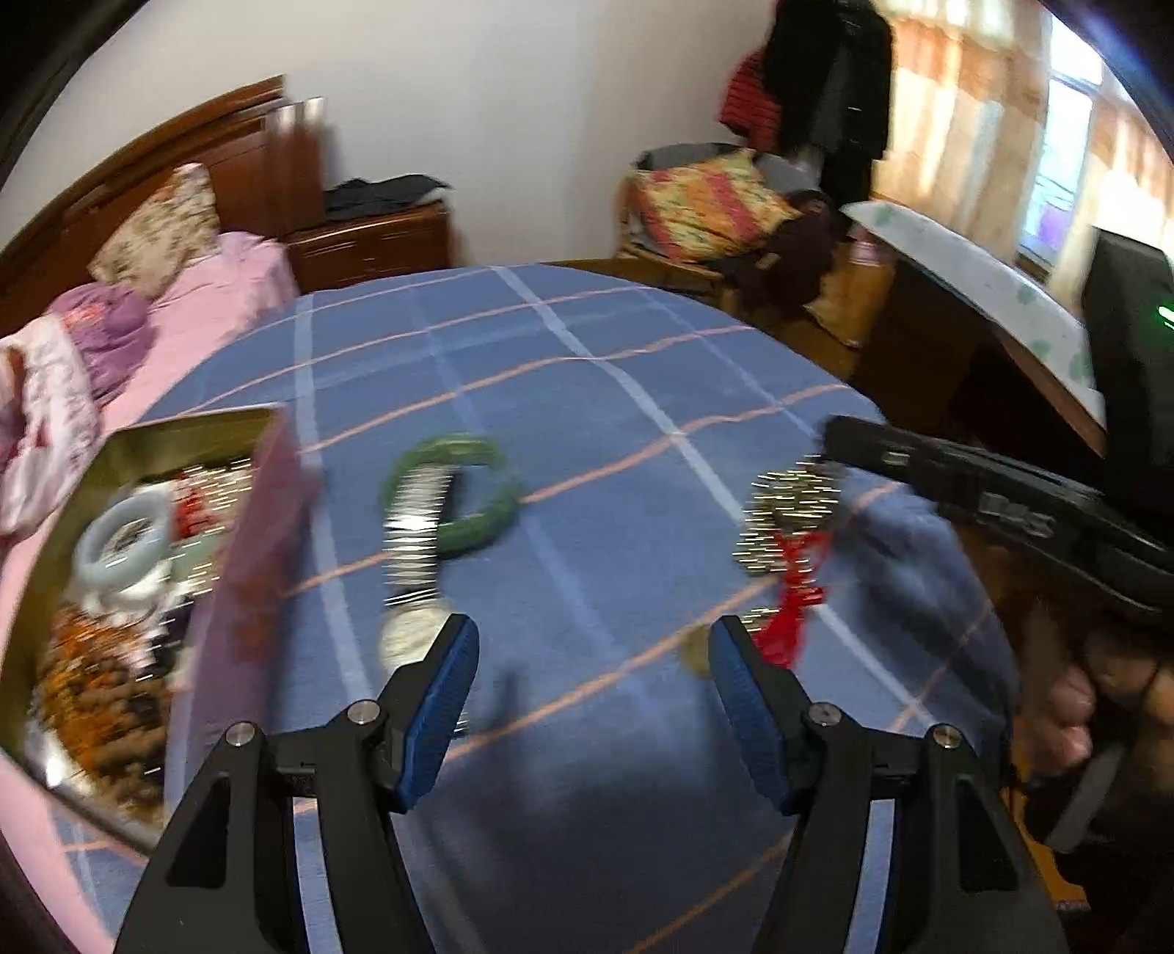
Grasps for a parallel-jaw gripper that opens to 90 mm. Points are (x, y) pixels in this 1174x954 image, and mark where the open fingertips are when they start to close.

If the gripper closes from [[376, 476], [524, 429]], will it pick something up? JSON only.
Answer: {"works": false, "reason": "slips"}

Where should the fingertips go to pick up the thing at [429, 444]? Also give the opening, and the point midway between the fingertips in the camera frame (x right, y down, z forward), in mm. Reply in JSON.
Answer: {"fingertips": [[370, 543], [514, 454]], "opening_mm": 80, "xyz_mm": [-66, -5, 196]}

